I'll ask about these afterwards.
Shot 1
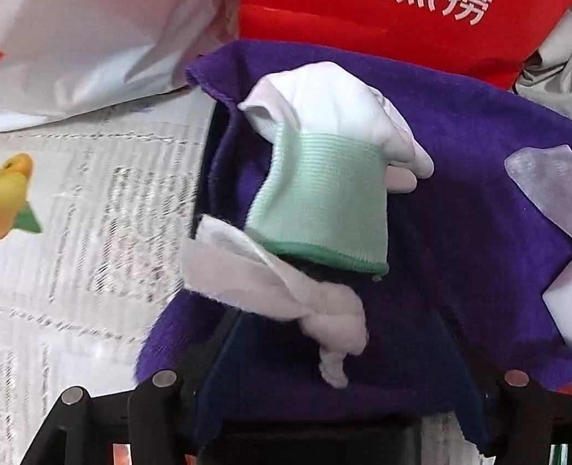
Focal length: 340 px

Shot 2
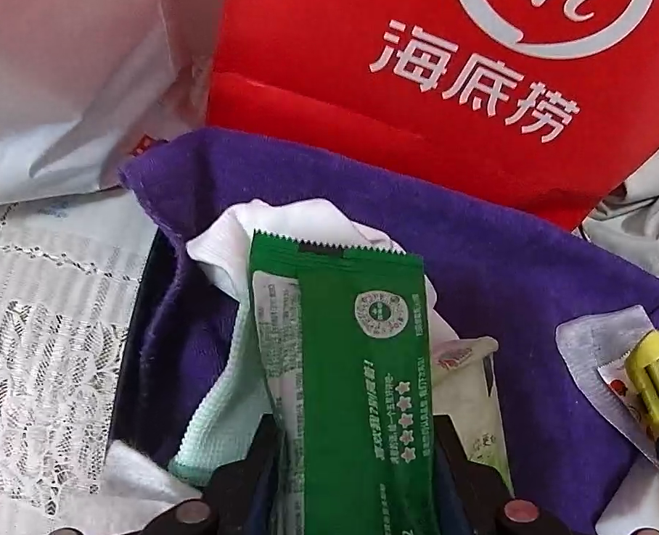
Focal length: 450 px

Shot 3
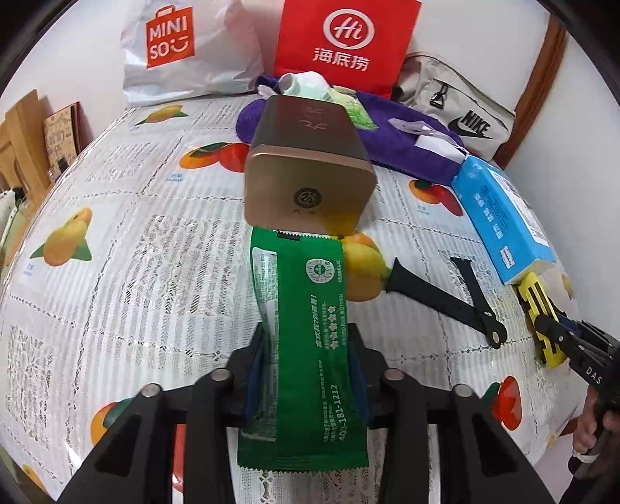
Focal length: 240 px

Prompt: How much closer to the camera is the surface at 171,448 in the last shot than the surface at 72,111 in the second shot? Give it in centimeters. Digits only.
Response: 9.4

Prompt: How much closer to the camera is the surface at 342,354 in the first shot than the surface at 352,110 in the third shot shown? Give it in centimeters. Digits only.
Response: 11.0

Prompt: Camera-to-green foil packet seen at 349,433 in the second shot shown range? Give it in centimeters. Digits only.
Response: 10.1

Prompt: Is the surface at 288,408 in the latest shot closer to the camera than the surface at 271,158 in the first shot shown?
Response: yes

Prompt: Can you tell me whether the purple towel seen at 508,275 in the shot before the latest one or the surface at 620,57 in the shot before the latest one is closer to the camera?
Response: surface at 620,57 in the shot before the latest one

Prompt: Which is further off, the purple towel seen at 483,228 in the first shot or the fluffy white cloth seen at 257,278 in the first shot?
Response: purple towel

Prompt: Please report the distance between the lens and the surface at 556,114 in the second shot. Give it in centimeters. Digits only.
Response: 17.8

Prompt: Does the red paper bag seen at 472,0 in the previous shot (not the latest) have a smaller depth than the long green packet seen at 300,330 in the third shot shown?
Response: no

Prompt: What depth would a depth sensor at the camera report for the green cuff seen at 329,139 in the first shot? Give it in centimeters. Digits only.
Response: 14.3

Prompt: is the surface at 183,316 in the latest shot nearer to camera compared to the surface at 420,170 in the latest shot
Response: yes

